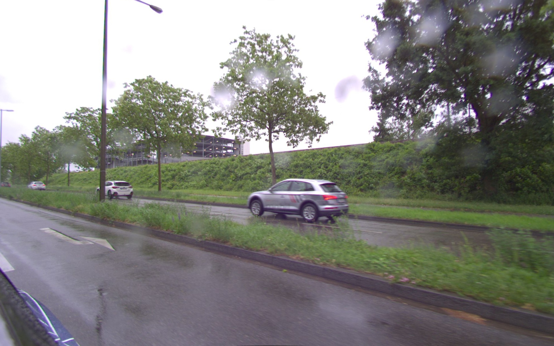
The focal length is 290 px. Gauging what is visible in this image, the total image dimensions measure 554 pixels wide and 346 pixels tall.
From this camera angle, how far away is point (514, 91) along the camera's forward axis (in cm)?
1433

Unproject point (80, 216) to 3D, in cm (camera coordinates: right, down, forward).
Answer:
(-767, 172, 1150)

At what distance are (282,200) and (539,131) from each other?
13.8 m

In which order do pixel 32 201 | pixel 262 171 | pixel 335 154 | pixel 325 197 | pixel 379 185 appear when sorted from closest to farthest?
pixel 325 197 < pixel 32 201 < pixel 379 185 < pixel 335 154 < pixel 262 171

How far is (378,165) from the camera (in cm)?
2859

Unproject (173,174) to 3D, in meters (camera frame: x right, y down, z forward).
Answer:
(-18.33, 0.33, 53.38)

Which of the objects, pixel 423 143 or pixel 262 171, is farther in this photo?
pixel 262 171

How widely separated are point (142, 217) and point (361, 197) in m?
7.47

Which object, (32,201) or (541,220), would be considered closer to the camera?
(541,220)

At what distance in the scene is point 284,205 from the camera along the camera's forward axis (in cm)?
1155

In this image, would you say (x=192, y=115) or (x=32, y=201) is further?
(x=192, y=115)

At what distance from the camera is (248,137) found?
21021 millimetres

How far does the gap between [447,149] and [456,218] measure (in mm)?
10224

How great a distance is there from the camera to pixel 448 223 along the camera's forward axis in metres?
10.1

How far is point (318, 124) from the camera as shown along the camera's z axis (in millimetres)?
17748

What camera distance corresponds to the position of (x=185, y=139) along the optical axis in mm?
24979

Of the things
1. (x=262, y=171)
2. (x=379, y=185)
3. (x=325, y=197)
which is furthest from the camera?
(x=262, y=171)

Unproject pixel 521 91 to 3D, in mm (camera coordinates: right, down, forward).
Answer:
(14369, -4537, 16643)

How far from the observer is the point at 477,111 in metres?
19.6

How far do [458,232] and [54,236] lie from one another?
12424 millimetres

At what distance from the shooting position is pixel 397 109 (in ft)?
64.6

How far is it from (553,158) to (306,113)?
14652mm

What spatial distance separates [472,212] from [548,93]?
7.59 metres
